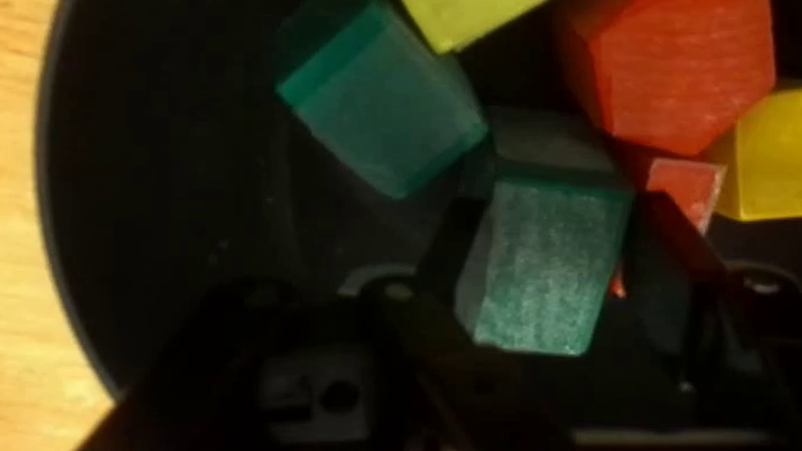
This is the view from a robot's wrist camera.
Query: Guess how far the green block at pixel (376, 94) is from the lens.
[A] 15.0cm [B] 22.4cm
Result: A
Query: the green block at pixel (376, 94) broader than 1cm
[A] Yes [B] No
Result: A
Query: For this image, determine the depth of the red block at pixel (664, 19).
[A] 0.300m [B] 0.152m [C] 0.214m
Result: B
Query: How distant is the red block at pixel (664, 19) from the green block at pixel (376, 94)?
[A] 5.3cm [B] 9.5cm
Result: A
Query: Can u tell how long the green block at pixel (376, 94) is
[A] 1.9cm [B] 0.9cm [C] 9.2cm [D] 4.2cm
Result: D
